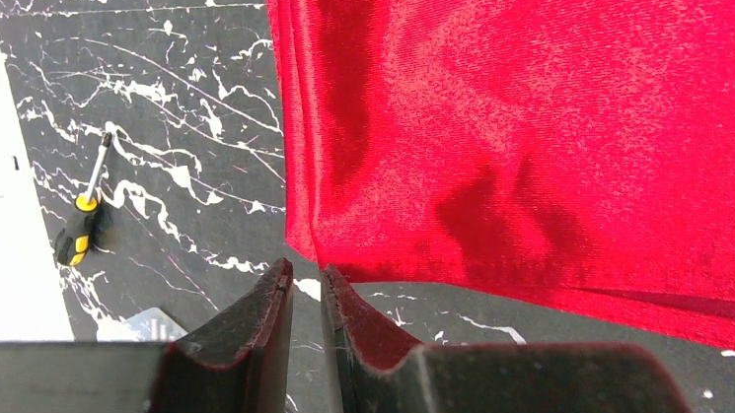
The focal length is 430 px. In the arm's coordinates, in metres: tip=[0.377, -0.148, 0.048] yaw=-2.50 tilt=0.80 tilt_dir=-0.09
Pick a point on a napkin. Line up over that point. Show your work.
Napkin: pixel (512, 126)
Going straight down, the gripper lands at: (329, 254)
Gap right in the image ≈ 0.053 m
Gap up in the image ≈ 0.051 m
Image right, in the arm's axes = (cos(yaw), sin(yaw)) = (cos(-2.50), sin(-2.50)) = (-0.801, -0.598)
Image up, in the arm's axes = (-sin(yaw), cos(yaw)) = (0.598, -0.801)
Move = gap right · image right + gap up · image up = 0.053 · (-0.801, -0.598) + 0.051 · (0.598, -0.801) = (-0.012, -0.073) m
Target = tip + move = (0.377, -0.148) + (-0.012, -0.073) = (0.365, -0.221) m
Distance to move = √((-0.012)² + (-0.073)²) = 0.074 m
Lined up already (within 0.02 m)? 0.074 ≥ 0.02, so no
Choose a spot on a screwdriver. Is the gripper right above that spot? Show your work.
Screwdriver: pixel (79, 230)
Going straight down, the gripper lands at: (329, 254)
Gap right in the image ≈ -0.254 m
Gap up in the image ≈ -0.061 m (as if seen from straight overhead; perspective puts the point's pixel above the landing spot)
Image right, in the arm's axes = (cos(yaw), sin(yaw)) = (cos(-2.50), sin(-2.50)) = (-0.801, -0.598)
Image up, in the arm's axes = (-sin(yaw), cos(yaw)) = (0.598, -0.801)
Move = gap right · image right + gap up · image up = -0.254 · (-0.801, -0.598) + (-0.061) · (0.598, -0.801) = (0.167, 0.201) m
Target = tip + move = (0.377, -0.148) + (0.167, 0.201) = (0.544, 0.053) m
Distance to move = √(0.167² + 0.201²) = 0.261 m
Lined up (within 0.02 m)? 0.261 ≥ 0.02, so no
